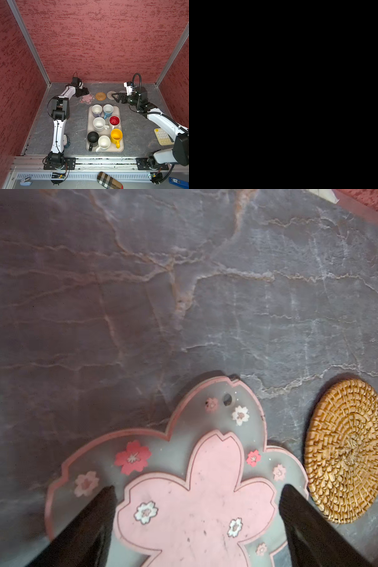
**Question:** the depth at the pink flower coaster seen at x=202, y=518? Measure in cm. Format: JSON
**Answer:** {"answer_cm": 11.9}

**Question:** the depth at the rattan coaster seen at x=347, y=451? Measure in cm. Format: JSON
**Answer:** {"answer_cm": 17.1}

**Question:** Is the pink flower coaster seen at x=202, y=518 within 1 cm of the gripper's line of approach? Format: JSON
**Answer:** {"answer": false}

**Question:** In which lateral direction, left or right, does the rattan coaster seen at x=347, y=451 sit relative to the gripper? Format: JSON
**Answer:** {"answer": "right"}

